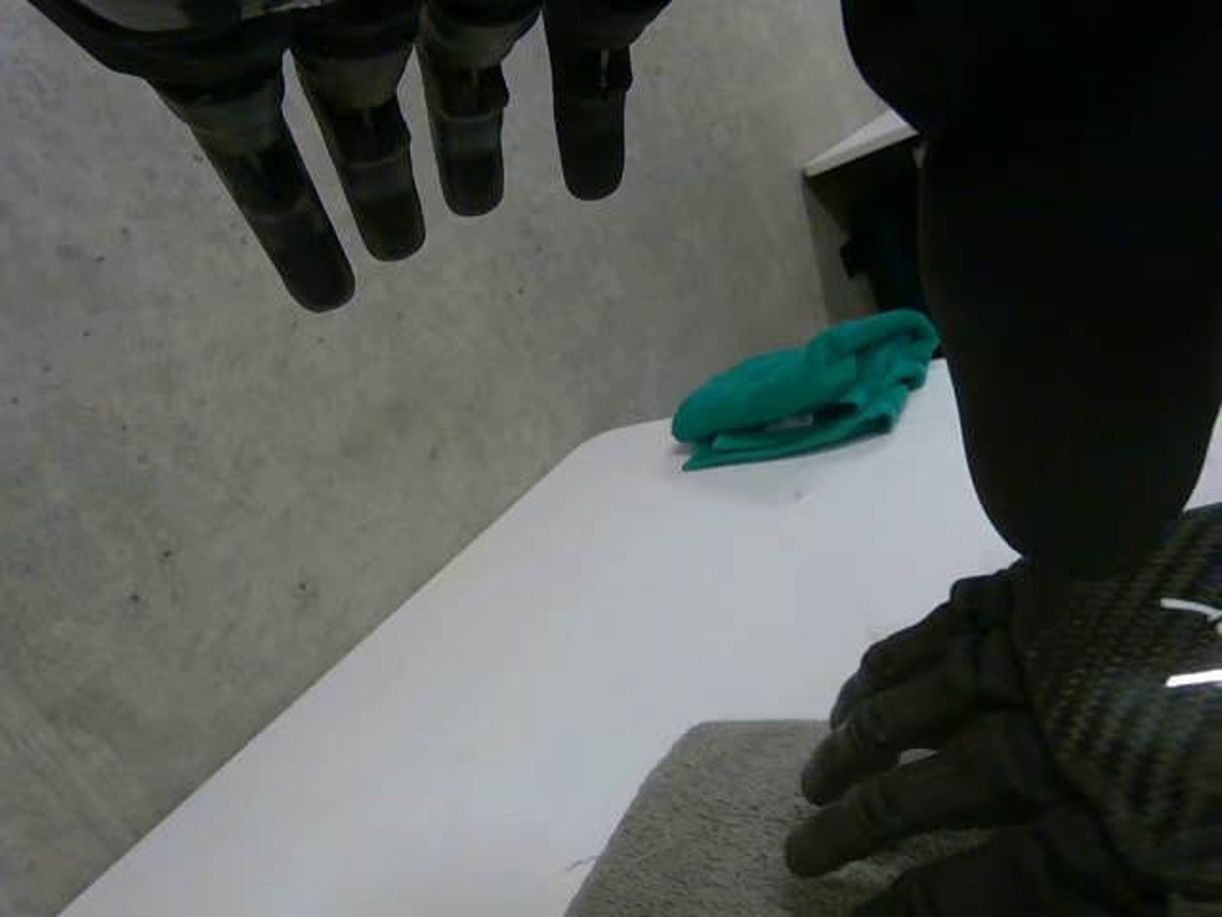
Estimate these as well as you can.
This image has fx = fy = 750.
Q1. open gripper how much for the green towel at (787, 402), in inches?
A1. Best guess: 3.4 in.

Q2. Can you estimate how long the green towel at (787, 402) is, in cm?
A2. Around 24.5 cm, longest side.

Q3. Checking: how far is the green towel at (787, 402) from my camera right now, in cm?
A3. That's 64.3 cm.

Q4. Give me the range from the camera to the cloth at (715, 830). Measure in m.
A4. It's about 0.289 m away.

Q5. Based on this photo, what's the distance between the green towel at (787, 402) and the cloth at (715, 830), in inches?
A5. I get 16.5 in.

